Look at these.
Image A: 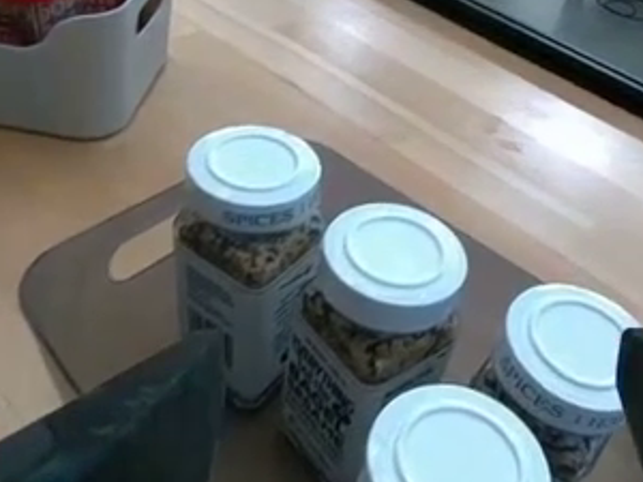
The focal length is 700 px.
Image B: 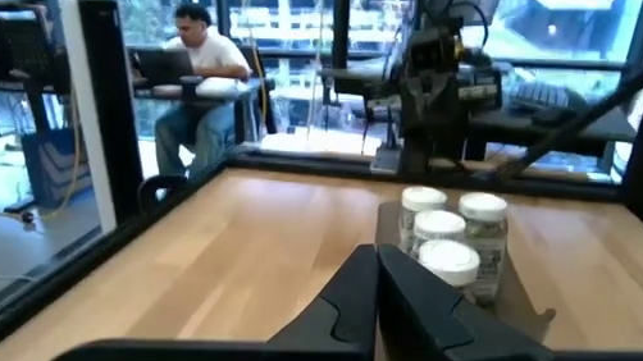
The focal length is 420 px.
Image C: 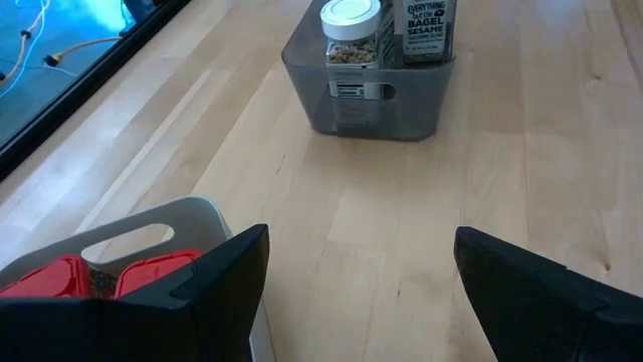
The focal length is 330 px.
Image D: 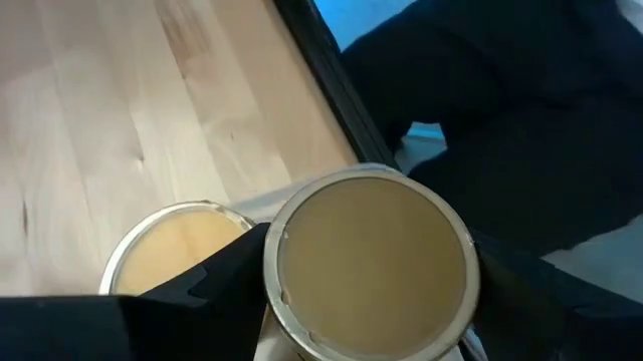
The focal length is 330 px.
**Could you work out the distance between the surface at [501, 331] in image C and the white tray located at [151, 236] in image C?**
Straight line: 280 mm.

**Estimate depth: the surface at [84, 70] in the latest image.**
Roughly 259 mm.

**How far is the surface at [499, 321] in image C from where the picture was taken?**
Its depth is about 82 mm.

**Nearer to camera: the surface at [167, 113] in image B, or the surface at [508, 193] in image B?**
The surface at [508, 193] in image B, by the look of it.

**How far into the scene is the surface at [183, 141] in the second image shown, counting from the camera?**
Its depth is about 2630 mm.

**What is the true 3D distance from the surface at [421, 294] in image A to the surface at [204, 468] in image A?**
The distance is about 130 mm.

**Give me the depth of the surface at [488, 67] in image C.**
Roughly 340 mm from the viewpoint.

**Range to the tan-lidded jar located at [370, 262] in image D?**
Maybe 85 mm.

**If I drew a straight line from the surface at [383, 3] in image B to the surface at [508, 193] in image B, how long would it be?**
~2757 mm

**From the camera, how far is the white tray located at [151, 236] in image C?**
Approximately 282 mm.

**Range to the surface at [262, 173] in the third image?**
303 mm from the camera.

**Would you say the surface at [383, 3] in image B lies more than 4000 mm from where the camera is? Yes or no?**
no

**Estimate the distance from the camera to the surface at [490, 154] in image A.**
457 mm.

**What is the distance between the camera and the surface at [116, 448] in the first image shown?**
It's about 68 mm away.

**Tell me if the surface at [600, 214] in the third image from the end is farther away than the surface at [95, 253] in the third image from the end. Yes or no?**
yes

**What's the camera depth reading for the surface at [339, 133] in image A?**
Maybe 451 mm.

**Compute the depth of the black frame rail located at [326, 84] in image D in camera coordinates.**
I'd estimate 255 mm.

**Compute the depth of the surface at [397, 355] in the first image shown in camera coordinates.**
Approximately 213 mm.

